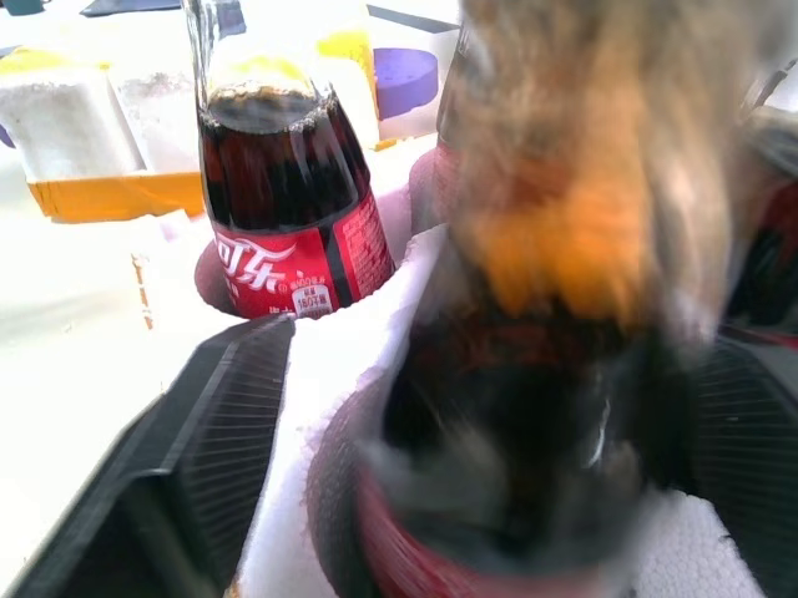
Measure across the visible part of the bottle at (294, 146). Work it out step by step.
Real size ≈ 4.4 cm
Opposite edges: (202, 172), (353, 131)
Size in pixels = √((353 − 202)² + (172 − 131)²) = 156 px
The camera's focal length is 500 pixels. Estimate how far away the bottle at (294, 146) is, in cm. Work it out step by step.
Depth = focal length × real size / size in pixels = 500 × 4.4 / 156 = 14.1 cm
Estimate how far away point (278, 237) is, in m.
0.132
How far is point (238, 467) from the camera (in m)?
0.068
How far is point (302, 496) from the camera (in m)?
0.090
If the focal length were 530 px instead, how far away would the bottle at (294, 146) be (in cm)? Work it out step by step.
Depth = focal length × real size / size in pixels = 530 × 4.4 / 156 = 14.9 cm
